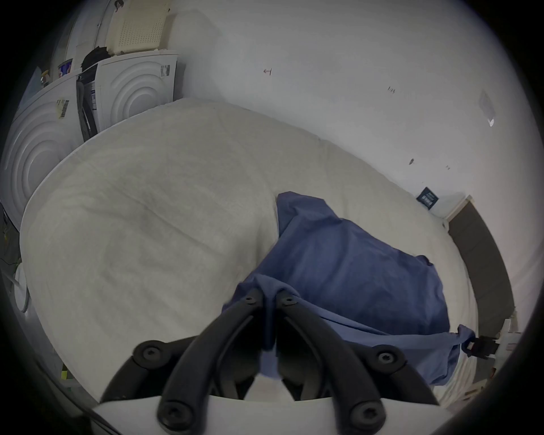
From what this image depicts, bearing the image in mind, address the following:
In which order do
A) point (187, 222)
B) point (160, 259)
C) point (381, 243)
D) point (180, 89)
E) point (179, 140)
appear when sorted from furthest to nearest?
1. point (180, 89)
2. point (179, 140)
3. point (381, 243)
4. point (187, 222)
5. point (160, 259)

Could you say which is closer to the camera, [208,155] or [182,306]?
[182,306]

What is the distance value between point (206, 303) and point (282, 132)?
667 millimetres

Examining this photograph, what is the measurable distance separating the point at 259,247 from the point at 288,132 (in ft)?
1.924

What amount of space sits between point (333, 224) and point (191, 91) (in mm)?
1260

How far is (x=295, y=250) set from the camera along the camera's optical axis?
10.27 inches

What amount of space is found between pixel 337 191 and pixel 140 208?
48.0 cm

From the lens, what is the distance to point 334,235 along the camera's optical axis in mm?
309

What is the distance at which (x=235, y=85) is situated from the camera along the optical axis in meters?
0.747

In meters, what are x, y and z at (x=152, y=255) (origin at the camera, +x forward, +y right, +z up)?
(0.193, -0.177, -0.055)

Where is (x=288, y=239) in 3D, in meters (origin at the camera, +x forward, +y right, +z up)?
(0.262, 0.026, -0.034)

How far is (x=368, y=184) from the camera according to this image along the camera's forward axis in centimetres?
56.9

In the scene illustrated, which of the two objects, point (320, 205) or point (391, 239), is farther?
point (391, 239)

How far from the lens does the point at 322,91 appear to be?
0.652 m

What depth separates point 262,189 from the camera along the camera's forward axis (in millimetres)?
344

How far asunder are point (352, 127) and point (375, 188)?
40.6cm

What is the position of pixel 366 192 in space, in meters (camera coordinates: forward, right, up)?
(0.513, 0.339, 0.093)

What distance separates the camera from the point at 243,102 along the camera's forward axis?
2.666 feet

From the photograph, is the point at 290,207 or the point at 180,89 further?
the point at 180,89

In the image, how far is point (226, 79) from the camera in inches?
28.56

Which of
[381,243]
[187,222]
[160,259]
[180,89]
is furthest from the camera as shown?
[180,89]

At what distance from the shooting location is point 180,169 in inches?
12.43

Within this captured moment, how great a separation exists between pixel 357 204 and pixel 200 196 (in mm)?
416
